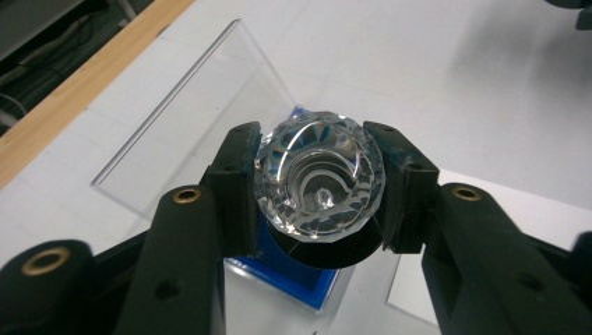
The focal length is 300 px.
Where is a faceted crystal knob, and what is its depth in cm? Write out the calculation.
Pixel: (319, 170)
Edge pixels: (319, 112), (319, 242)
Span in pixels = 242 − 112 = 130 px
True span ≈ 4.3 cm
Depth = focal length × true span / span in pixels = 300 × 4.3 / 130 = 9.9 cm
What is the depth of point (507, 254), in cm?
5.8
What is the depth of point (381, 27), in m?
0.31
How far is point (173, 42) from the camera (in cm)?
35.4
